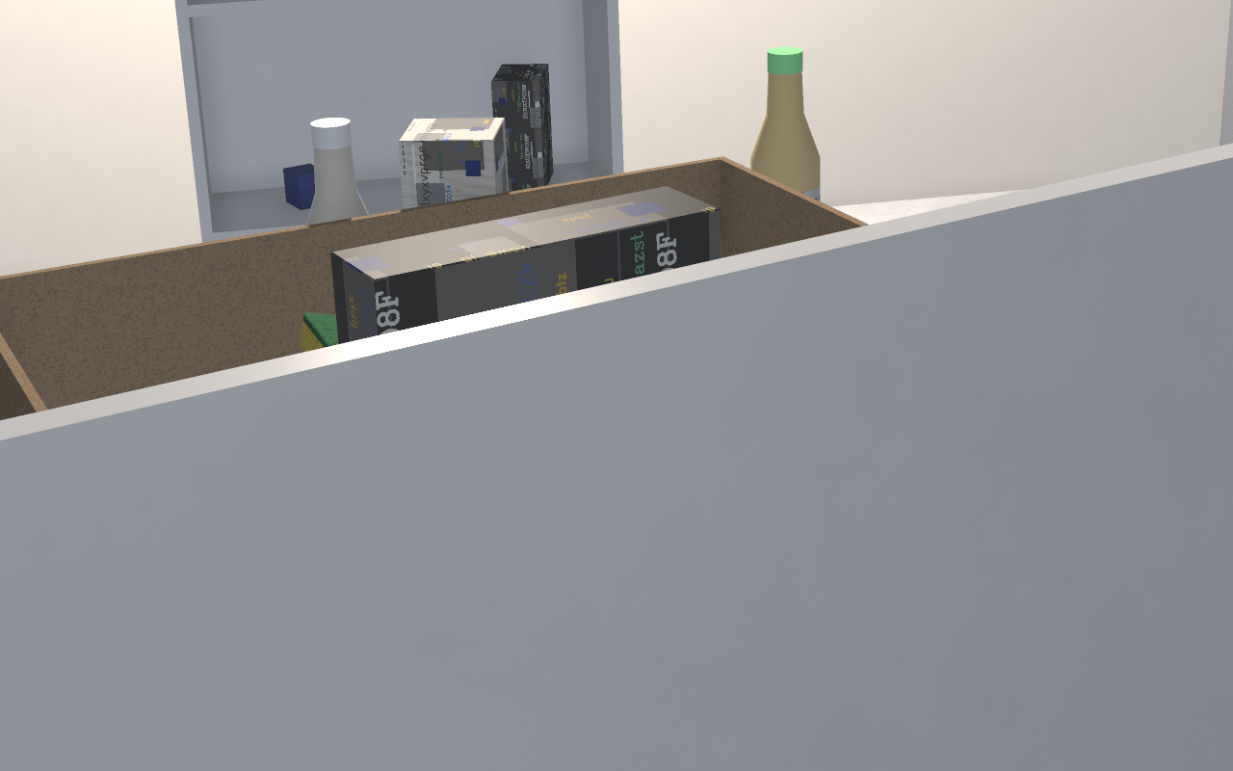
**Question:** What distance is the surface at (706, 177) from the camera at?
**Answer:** approximately 1.63 metres

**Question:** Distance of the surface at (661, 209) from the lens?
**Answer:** approximately 1.05 metres

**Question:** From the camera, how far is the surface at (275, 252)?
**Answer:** approximately 1.49 metres

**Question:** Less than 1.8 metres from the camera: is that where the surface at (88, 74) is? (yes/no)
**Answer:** no

